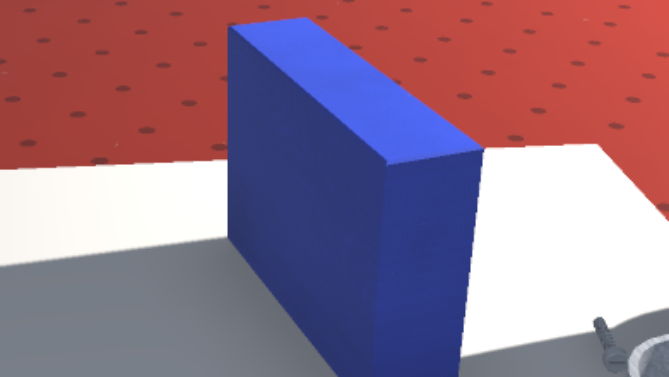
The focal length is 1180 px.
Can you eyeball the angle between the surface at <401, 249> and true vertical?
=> approx. 0°
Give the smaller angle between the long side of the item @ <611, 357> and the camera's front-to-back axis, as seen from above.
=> approx. 4°
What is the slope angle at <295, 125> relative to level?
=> approx. 90°
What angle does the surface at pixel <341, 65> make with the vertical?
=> approx. 90°
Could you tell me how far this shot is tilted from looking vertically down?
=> approx. 64°
